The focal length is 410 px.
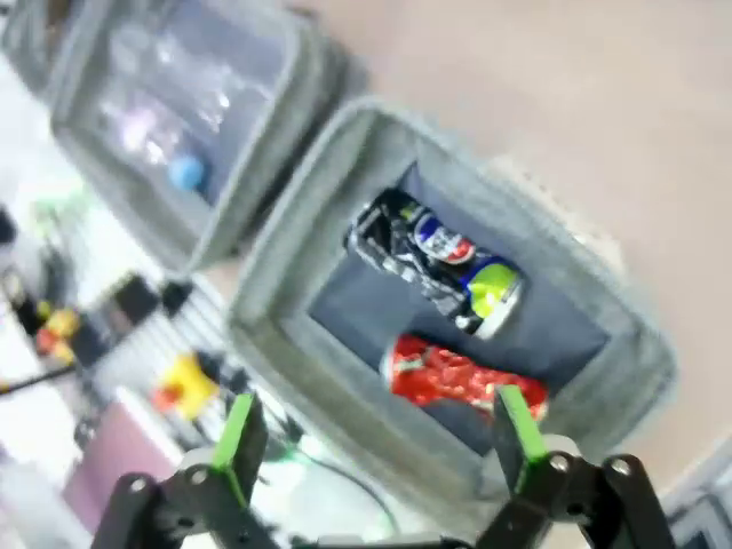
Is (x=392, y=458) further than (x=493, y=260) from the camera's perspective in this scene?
Yes

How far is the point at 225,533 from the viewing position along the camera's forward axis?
75 millimetres

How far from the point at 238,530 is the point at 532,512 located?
6.4 centimetres

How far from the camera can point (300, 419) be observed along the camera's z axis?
30.9 cm

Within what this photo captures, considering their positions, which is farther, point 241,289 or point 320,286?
point 320,286

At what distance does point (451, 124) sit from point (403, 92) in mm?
49

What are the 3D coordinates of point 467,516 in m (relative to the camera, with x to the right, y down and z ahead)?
(0.084, 0.196, 0.303)

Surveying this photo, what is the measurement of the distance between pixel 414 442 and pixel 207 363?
383 mm

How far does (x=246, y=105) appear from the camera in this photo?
0.358m

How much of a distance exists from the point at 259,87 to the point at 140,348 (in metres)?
0.547

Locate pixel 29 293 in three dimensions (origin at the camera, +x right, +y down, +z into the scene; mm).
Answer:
(-817, 25, 766)

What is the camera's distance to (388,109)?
9.20 inches

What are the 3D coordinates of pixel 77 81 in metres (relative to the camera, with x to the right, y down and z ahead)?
(-0.321, -0.223, 0.340)

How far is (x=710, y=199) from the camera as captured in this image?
0.796 ft

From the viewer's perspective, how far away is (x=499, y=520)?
0.244ft

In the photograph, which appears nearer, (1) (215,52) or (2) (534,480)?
(2) (534,480)

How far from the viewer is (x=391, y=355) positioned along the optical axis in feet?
1.001

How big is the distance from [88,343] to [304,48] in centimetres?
51.4

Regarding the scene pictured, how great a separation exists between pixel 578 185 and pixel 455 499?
0.275m

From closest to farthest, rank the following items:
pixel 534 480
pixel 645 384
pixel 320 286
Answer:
1. pixel 534 480
2. pixel 645 384
3. pixel 320 286

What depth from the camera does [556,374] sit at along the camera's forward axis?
0.301 metres

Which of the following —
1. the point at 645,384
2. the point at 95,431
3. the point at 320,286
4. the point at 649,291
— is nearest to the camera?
the point at 645,384

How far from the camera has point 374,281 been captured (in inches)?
13.50
